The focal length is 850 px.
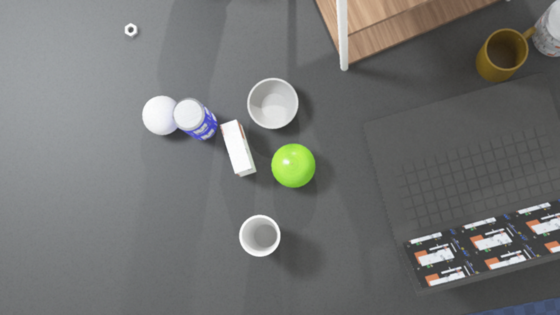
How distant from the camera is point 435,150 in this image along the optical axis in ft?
4.707

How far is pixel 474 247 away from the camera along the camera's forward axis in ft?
4.343

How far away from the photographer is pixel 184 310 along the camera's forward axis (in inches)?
57.33

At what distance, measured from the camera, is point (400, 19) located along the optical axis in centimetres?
145.9

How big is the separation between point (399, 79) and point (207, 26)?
13.76 inches

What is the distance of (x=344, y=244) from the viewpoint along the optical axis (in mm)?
1444

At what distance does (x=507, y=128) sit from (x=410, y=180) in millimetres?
184

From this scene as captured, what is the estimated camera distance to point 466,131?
56.44 inches

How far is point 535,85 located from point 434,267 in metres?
0.372

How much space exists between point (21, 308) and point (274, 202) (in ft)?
1.568

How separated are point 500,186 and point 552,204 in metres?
0.087

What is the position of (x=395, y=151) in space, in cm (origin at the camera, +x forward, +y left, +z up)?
(144.0, -19.6, 1.0)

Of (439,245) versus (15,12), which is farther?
(15,12)

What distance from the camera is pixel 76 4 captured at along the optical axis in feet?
5.004

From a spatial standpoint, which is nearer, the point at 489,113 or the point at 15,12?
the point at 489,113

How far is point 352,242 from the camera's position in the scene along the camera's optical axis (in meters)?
1.444

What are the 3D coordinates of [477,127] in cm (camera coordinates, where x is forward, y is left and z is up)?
(143.3, -33.3, 5.1)

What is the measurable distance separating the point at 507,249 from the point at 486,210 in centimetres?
14.4

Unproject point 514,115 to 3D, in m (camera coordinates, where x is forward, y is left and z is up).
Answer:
(1.429, -0.395, 0.071)

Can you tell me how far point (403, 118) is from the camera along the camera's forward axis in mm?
1445
